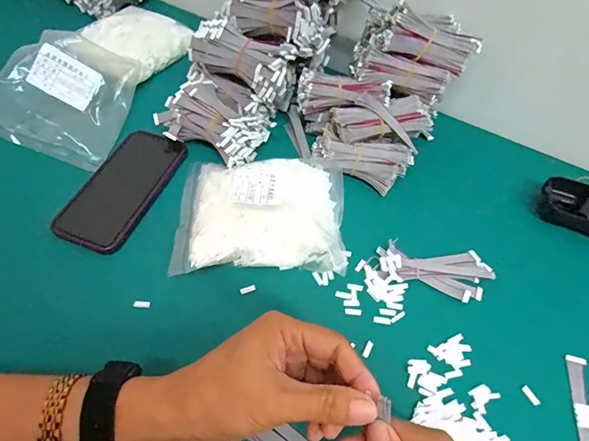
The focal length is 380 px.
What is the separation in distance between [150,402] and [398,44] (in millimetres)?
397

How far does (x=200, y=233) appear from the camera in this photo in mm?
340

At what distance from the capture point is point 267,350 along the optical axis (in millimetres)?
226

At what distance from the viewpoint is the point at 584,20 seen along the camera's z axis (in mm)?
416

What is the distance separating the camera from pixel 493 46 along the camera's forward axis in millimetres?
453

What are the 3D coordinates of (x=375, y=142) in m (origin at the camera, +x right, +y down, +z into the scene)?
(0.087, -0.086, 0.427)

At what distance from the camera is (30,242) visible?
2.731 feet

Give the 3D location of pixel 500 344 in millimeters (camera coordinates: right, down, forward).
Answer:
(171, 104, 338)

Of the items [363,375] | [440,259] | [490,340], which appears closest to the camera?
[363,375]

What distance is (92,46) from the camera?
17.72 inches

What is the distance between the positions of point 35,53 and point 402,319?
48.8cm

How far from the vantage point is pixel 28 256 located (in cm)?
85.6

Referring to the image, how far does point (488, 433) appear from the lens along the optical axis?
0.295m

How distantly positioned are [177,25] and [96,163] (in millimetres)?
268

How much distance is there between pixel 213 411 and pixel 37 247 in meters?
0.861

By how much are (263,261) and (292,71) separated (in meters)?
0.265

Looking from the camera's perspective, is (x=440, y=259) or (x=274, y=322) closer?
(x=274, y=322)

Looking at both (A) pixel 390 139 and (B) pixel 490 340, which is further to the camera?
(A) pixel 390 139

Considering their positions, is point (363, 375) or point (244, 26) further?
point (244, 26)

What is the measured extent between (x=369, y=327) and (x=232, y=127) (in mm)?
237

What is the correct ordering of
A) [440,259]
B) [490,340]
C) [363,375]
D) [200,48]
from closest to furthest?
[363,375], [490,340], [440,259], [200,48]

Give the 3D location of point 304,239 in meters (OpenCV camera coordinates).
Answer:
(0.009, 0.018, 0.372)

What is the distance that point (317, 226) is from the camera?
1.241ft
